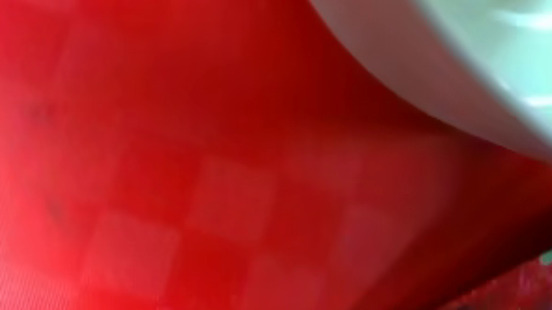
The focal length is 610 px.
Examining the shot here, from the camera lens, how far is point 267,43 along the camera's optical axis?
0.098m

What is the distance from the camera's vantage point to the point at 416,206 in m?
0.104

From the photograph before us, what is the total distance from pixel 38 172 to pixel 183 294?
2.9 centimetres

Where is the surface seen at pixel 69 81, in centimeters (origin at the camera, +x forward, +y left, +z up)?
(9.1, 3.1, 1.1)

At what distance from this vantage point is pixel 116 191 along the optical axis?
3.65 inches

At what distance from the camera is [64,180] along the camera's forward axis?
3.58 inches

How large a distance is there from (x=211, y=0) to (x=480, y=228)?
0.196 feet

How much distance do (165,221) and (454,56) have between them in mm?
55

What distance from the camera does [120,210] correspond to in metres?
0.093

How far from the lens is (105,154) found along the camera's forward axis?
92 mm

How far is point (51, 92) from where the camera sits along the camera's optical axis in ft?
0.297

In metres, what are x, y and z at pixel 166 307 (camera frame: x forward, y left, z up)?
(0.094, 0.017, -0.024)

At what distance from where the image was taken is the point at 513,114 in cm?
5.6

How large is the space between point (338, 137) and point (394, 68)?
1.6 cm

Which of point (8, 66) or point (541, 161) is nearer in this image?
point (8, 66)

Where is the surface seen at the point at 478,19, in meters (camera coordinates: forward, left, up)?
(0.105, -0.034, 0.022)

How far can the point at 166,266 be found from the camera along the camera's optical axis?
0.094 metres

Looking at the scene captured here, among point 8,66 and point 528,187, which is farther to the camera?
point 528,187

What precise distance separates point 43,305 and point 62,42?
40 millimetres

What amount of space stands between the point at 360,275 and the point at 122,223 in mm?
41
